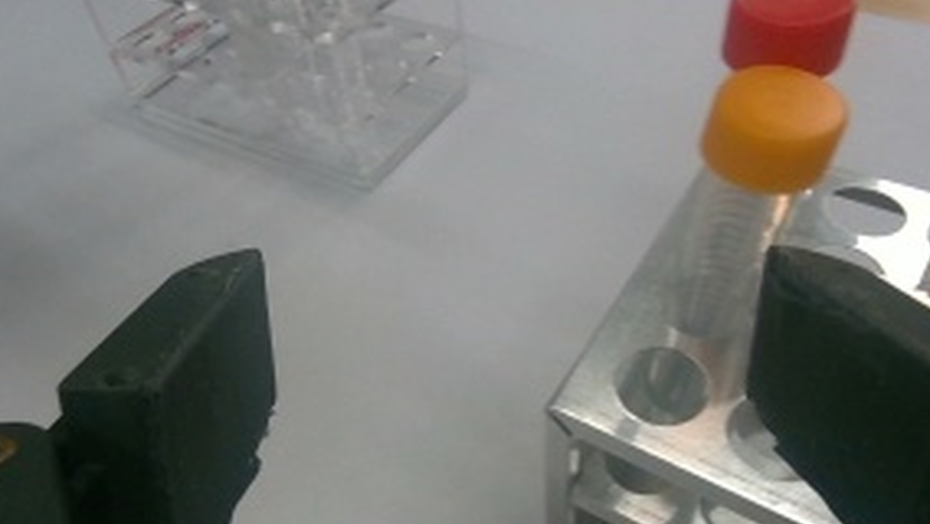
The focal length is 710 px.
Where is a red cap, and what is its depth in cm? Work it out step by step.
Location: (790, 11)
Edge pixels: (729, 17), (850, 27)
Span in the image = sqrt((850 - 729)^2 + (27 - 17)^2) = 121 px
Actual span ≈ 2.0 cm
Distance from the camera = focal length * actual span / span in the image = 710 * 2.0 / 121 = 11.7 cm
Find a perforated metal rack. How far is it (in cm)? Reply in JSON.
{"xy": [686, 515], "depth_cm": 15.6}
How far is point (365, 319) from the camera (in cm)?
25.8
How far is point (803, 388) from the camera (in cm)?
9.0
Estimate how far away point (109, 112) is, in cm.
36.2
